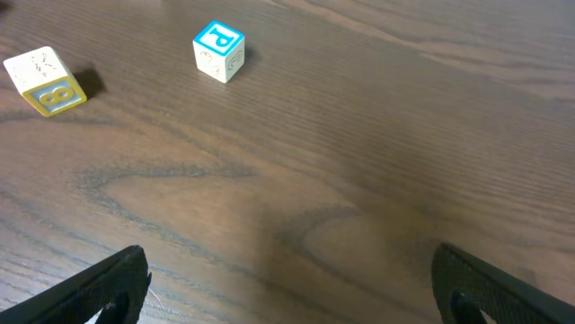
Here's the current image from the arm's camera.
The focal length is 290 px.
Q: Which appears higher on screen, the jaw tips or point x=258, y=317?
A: In the image, the jaw tips appear higher than point x=258, y=317.
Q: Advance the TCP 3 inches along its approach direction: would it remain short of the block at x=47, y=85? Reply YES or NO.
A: YES.
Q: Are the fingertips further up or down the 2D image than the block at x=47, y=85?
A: In the 2D image, the fingertips appear further down.
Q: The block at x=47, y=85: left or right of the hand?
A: That's left.
